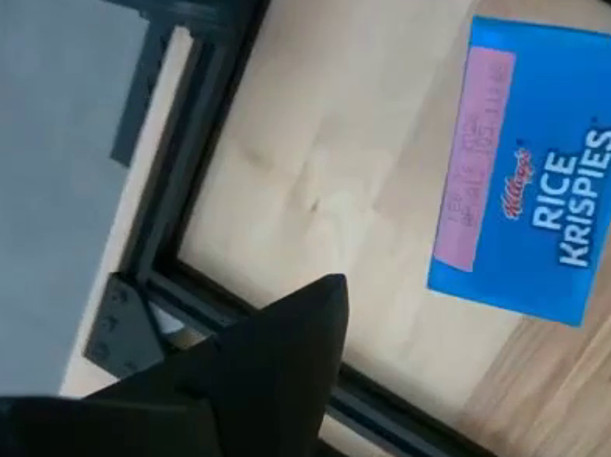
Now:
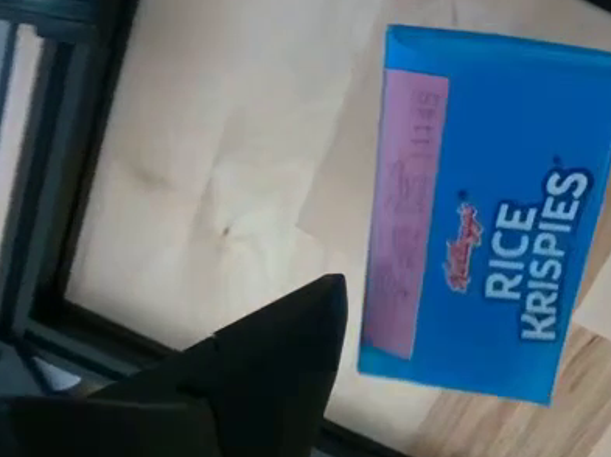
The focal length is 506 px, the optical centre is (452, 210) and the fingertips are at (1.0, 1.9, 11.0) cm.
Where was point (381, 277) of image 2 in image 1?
[452, 205]
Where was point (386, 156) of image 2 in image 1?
[464, 113]
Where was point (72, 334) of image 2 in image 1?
[183, 285]
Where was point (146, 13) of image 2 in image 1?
[271, 22]
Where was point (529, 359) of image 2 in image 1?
[564, 282]
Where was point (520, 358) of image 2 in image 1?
[556, 280]
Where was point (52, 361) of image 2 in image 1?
[164, 307]
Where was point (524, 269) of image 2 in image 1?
[565, 205]
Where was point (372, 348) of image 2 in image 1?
[442, 264]
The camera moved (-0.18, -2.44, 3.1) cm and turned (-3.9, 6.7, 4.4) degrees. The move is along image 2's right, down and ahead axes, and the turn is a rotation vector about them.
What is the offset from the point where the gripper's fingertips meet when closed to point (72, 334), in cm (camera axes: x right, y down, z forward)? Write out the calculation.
In image 1: (183, 285)
Lens distortion: small
Corrected for the turn = (183, 285) rotated by (3.9, -6.7, -4.4) degrees = (111, 278)
Parallax in y = 278 - 334 = -56 px
Pixels from centre = 278 - 210 = 68 px
Depth = (focal length · move down - pixels from centre · move ahead) / parallax = (506 · (-2.44) - 68 · 3.1) / (-56) = (-1234.64 - 210.8) / (-56) = -1445.44 / (-56) = 25.8 cm
Right of the camera ≈ -19.7 cm
Down from the camera ≈ 6.4 cm
Offset = (right, down, depth) - fingertips = (-19.7, 6.4, 25.8) - (1.0, 1.9, 11.0) = (-20.7, 4.5, 14.8) cm
Would closing now pinch that exact spot? no
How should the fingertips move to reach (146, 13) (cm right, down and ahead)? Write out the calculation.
In image 1: (271, 22)
Lens distortion: small
Corrected for the turn = (271, 22) rotated by (3.9, -6.7, -4.4) degrees = (178, -11)
Parallax in x = 178 - 146 = 32 px
Pixels from centre = 178 - 452 = -274 px
Depth = (focal length · move right - pixels from centre · move ahead) / parallax = (506 · (-0.18) - (-274) · 3.1) / 32 = (-91.08 - (-849.4)) / 32 = 758.32 / 32 = 23.7 cm
Right of the camera ≈ -14.5 cm
Down from the camera ≈ -9.4 cm
Offset = (right, down, depth) - fingertips = (-14.5, -9.4, 23.7) - (1.0, 1.9, 11.0) = (-15.5, -11.3, 12.7) cm
Would closing now pinch that exact spot? no
